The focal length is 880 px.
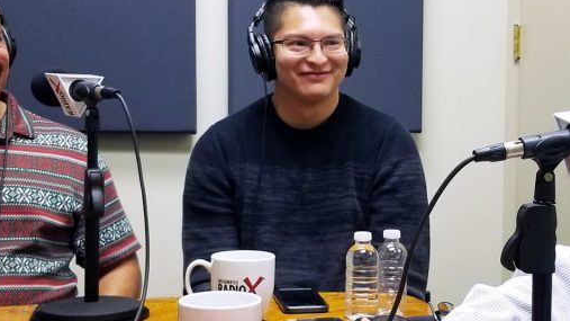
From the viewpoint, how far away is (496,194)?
10.5 ft

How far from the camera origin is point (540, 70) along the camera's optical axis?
9.81 feet

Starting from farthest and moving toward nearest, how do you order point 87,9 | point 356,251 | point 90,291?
point 87,9
point 356,251
point 90,291

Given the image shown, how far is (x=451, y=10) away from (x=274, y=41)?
3.55 ft

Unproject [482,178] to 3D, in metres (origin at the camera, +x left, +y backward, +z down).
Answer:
(-0.72, -3.18, 0.07)

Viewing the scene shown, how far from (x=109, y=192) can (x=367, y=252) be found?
0.66 meters

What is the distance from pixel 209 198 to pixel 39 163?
41 centimetres

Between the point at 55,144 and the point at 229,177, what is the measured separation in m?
0.43

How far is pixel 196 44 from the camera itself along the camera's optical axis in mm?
2880

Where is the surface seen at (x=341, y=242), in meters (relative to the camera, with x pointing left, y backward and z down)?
(-0.14, -2.16, 0.20)

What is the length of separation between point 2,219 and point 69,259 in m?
0.18

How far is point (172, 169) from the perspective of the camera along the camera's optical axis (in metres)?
2.90

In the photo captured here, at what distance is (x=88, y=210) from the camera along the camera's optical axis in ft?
4.89

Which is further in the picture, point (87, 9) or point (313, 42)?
point (87, 9)

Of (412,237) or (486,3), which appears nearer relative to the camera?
(412,237)

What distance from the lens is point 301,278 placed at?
6.69 ft

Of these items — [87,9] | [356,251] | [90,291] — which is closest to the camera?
[90,291]

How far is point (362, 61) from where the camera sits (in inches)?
118

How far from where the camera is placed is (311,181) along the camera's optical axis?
223cm

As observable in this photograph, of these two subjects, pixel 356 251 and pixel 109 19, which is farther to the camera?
pixel 109 19

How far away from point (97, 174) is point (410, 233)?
3.03 ft

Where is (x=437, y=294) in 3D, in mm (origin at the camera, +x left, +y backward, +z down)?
(-553, -3156, 484)

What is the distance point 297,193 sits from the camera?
2223 mm
